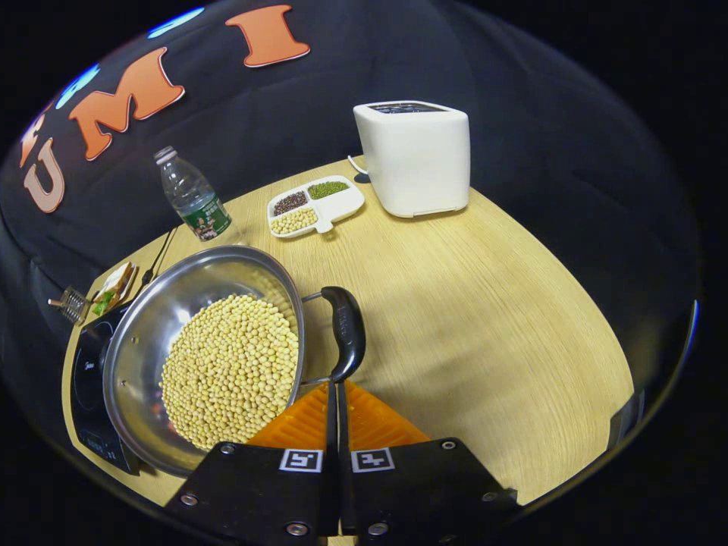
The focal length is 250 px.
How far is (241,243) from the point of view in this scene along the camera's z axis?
1.121 feet

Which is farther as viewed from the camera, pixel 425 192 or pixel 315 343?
pixel 425 192

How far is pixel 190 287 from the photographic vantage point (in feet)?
0.809

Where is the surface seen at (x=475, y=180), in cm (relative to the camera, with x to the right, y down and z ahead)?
(36.6, -33.1, 66.7)

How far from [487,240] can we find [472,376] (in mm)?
183

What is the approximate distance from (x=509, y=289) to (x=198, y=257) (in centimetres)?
34.8

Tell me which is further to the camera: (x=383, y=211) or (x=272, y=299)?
(x=383, y=211)

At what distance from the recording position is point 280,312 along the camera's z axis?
0.231 m

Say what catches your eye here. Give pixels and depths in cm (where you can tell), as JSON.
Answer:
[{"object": "green-labelled clear bottle", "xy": [191, 196]}, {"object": "black handle", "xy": [343, 334], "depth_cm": 14.0}, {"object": "light woodgrain counter", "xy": [476, 302], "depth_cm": 21.6}, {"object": "white toaster", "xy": [415, 155], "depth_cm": 23.7}, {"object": "shiny steel pot", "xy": [203, 356], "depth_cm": 21.1}, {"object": "black induction cooktop", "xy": [88, 379]}]

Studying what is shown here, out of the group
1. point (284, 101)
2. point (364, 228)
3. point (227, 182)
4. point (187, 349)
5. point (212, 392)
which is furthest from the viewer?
point (227, 182)

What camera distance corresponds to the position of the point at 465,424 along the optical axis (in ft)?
0.459

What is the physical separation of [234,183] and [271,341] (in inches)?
20.26

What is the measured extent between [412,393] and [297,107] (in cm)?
63.8

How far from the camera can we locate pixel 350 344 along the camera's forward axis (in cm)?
13.5

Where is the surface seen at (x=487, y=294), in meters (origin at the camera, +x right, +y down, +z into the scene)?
(0.125, 0.023, 0.220)

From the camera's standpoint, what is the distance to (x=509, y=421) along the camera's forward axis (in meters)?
0.131

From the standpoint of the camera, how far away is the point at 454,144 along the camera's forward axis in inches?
8.87

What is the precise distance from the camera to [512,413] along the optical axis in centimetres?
13.5
